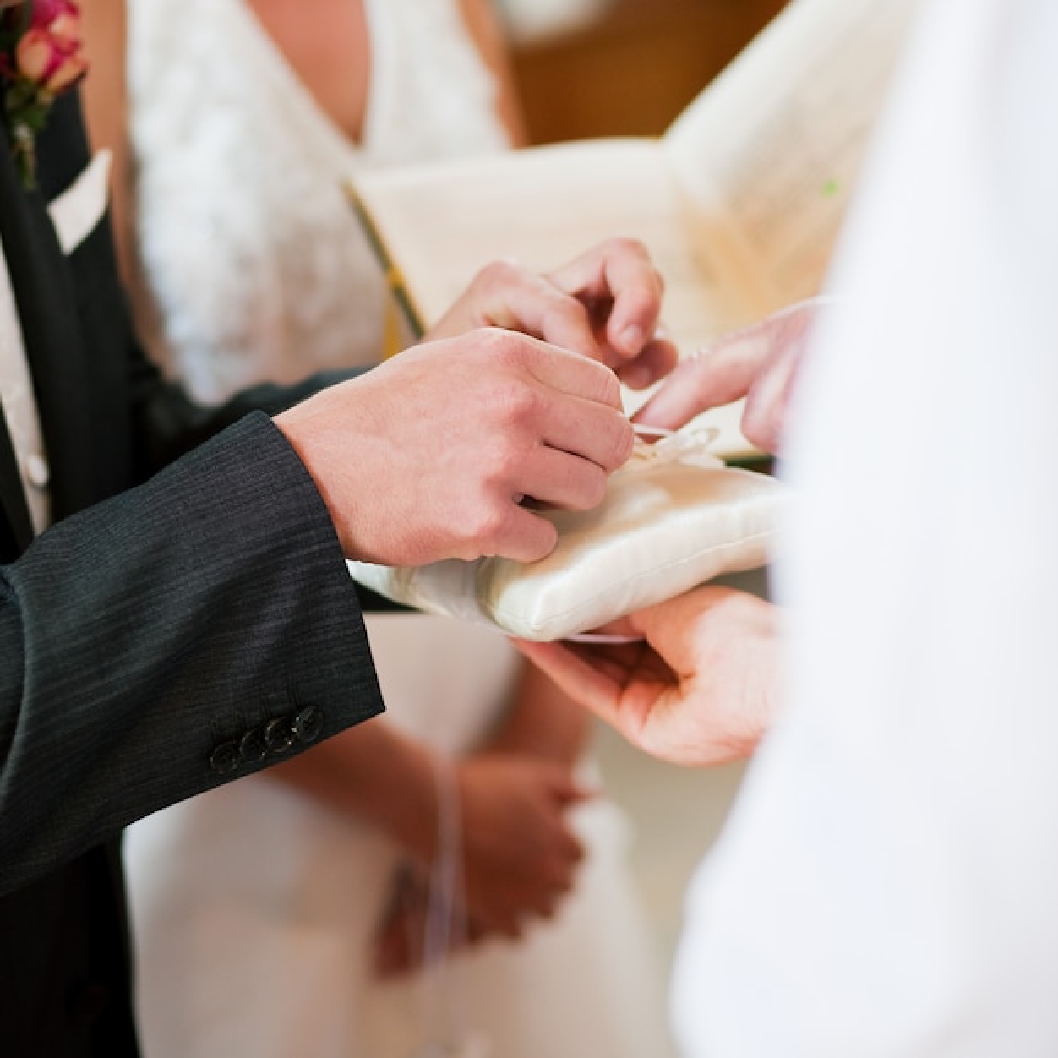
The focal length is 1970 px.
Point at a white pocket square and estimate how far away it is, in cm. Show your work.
Pixel: (81, 203)
Edge pixels: (63, 252), (107, 151)
Apparent span = √((107 - 63)² + (252 - 151)²) = 110 px
Physical span ≈ 5.1 cm
Distance from the camera = focal length × physical span / apparent span = 1970 × 5.1 / 110 = 91.3 cm
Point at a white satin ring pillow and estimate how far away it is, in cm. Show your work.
Pixel: (609, 548)
Edge pixels: (359, 582), (785, 490)
Apparent span = √((785 - 359)² + (582 - 490)²) = 436 px
Physical span ≈ 15.0 cm
Distance from the camera = focal length × physical span / apparent span = 1970 × 15.0 / 436 = 67.8 cm
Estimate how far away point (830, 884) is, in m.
0.501
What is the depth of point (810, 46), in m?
0.914
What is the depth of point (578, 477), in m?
0.670
